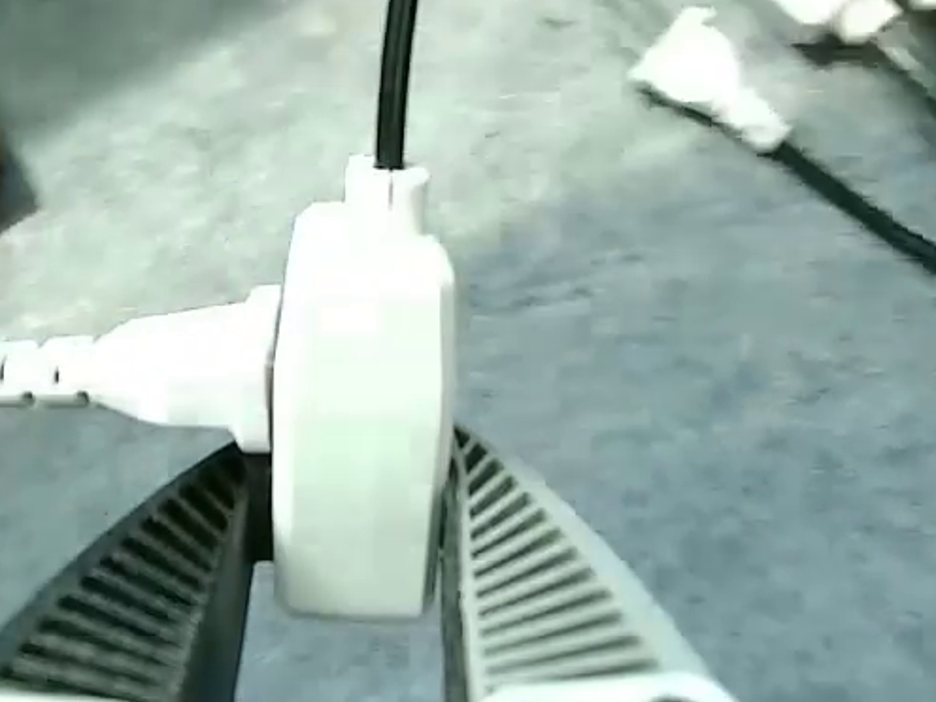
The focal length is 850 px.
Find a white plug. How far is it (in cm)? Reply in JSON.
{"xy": [691, 68], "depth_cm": 22.9}
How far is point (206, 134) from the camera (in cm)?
27.0
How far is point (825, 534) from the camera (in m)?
0.23
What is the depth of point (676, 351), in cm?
23.6
